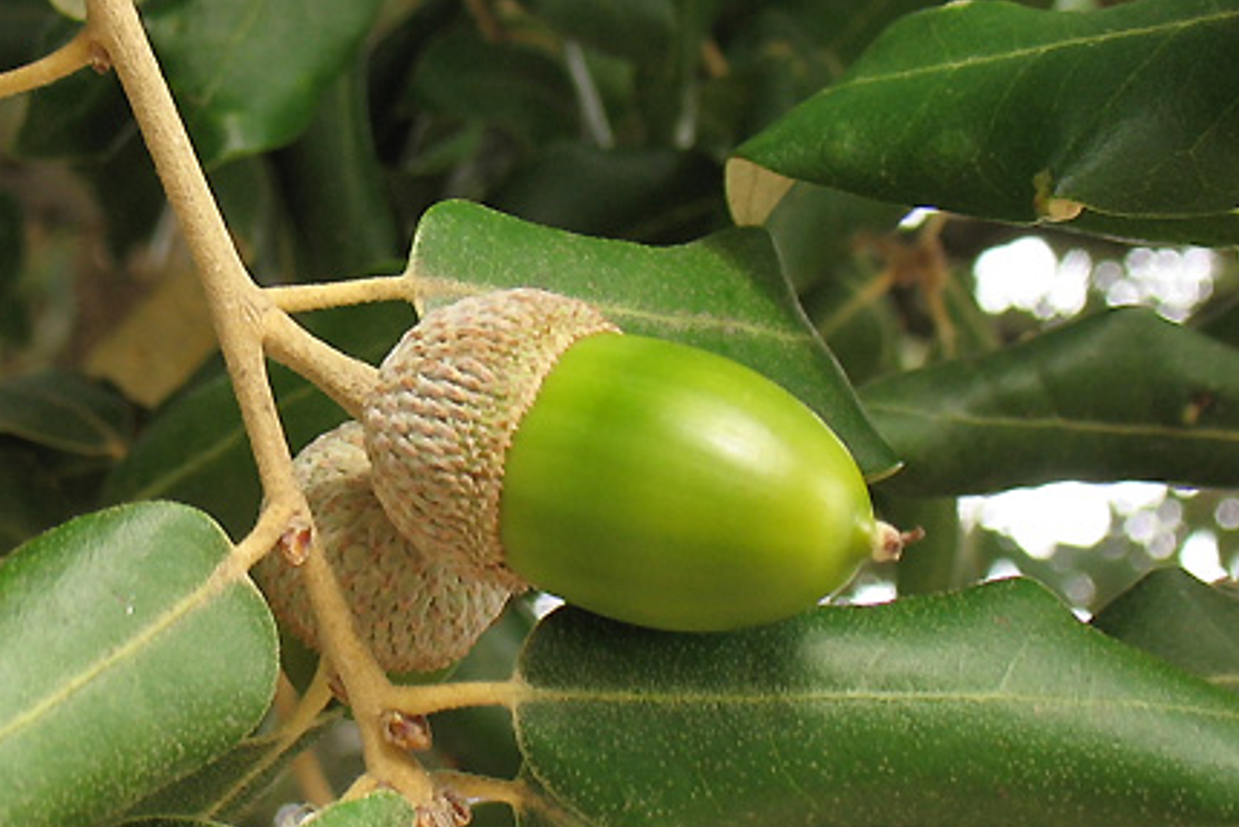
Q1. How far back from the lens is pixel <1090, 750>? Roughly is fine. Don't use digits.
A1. thirteen centimetres

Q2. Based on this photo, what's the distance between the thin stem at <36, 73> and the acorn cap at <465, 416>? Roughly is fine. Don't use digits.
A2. three centimetres

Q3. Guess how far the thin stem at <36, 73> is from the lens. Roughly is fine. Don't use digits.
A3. fifteen centimetres

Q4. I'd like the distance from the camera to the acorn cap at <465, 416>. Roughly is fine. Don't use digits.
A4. thirteen centimetres

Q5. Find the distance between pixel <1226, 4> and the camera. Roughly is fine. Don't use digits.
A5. fourteen centimetres

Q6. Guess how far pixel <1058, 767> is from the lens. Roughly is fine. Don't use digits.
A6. thirteen centimetres

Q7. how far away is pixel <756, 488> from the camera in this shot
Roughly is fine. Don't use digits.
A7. thirteen centimetres

